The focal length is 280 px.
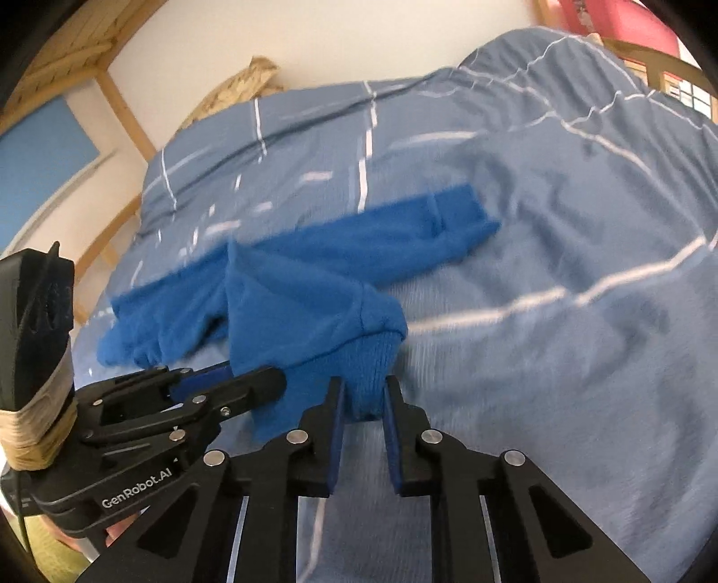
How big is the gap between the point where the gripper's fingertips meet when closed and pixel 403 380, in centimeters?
2.5

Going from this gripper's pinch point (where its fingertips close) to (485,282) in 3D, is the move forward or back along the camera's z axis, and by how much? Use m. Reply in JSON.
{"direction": "forward", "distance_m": 0.036}

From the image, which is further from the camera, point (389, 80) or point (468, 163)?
point (389, 80)

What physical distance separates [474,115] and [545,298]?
1.192ft

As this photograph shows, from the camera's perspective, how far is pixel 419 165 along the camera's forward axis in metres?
0.297

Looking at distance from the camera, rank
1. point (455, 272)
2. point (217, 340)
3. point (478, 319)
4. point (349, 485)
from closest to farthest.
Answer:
1. point (349, 485)
2. point (478, 319)
3. point (455, 272)
4. point (217, 340)

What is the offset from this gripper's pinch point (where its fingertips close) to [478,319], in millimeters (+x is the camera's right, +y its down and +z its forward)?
(65, -30, 19)

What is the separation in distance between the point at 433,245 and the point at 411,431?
15.1 cm

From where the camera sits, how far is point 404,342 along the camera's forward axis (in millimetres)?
159

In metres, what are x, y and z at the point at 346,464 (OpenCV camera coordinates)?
(-0.008, 0.079, 0.126)

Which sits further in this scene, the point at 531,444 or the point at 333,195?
the point at 333,195

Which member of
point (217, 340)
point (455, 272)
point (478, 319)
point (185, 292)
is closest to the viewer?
point (478, 319)

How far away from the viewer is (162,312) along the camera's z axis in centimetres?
27.7

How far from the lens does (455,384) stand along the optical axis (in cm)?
12.9

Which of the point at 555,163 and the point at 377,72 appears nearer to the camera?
the point at 555,163

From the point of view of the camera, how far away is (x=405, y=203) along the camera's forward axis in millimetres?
257

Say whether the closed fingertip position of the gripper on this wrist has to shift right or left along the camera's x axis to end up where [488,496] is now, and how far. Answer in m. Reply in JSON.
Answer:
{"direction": "right", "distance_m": 0.035}

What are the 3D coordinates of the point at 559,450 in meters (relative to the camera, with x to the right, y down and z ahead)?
(0.084, 0.060, 0.084)

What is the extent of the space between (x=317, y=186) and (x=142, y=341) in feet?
1.013

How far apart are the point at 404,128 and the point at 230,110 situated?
1.919 ft

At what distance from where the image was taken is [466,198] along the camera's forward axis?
218mm

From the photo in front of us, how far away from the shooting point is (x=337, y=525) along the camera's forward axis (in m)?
0.106

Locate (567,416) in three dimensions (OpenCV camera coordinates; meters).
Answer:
(0.091, 0.048, 0.091)

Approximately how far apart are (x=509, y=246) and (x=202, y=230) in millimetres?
449

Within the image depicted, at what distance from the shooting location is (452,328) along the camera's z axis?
15.2cm

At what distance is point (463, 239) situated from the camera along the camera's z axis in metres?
0.192

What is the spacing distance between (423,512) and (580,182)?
273 millimetres
